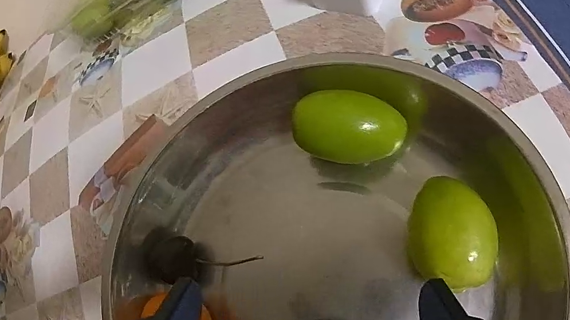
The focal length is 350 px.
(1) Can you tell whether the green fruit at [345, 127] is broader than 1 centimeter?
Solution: yes
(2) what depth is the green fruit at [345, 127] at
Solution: approx. 0.163 meters
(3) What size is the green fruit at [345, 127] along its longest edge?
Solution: approx. 0.056 meters
